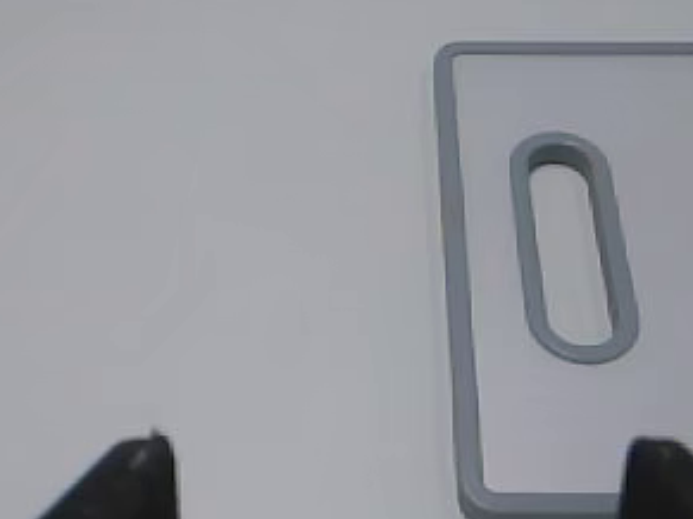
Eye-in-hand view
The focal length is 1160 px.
**What sign is the handle's horizontal offset from centre if leftward counts as positive, negative or positive?
A) negative
B) positive**
A

**Want the handle farther from the image centre? Push it from which side, right or left?
A) left
B) right**
A

